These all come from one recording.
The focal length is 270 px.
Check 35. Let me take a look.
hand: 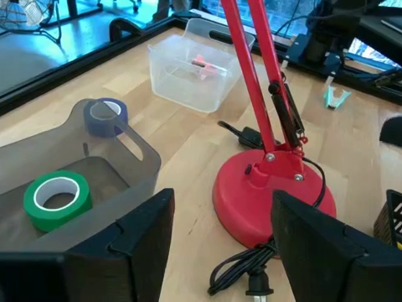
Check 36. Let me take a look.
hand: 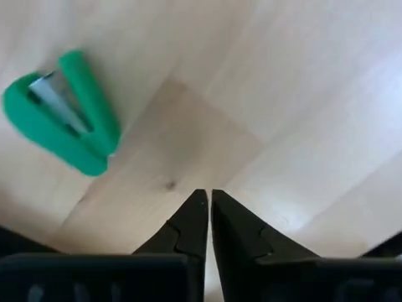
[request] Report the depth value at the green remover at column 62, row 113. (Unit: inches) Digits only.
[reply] 4
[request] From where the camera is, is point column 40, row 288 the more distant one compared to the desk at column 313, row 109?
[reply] No.
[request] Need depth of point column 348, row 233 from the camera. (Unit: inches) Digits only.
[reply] 6
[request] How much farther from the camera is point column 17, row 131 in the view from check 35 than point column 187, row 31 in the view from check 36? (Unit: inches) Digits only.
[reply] 11
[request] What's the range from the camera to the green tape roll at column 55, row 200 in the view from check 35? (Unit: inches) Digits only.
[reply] 11
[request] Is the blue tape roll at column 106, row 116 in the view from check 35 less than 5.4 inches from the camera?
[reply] No.
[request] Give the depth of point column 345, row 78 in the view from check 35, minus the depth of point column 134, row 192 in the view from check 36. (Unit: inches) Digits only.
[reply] 19
